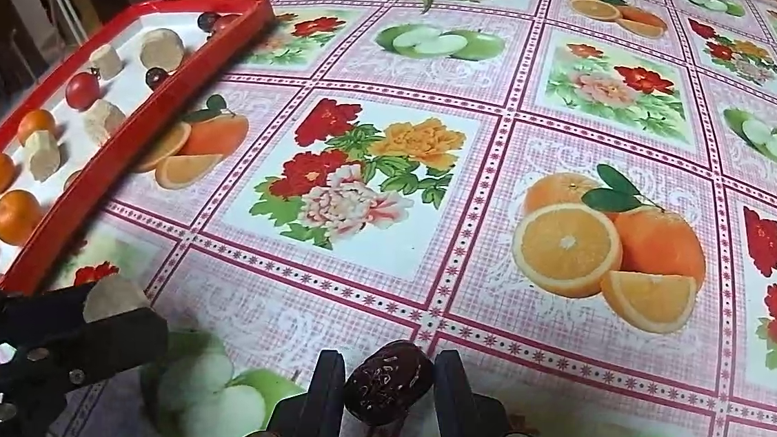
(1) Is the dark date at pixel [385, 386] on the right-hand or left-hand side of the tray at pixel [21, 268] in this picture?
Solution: right
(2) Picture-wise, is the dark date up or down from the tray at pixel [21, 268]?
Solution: down
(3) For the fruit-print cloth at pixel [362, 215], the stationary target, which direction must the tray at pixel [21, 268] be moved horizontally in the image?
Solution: right
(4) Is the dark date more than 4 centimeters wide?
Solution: no
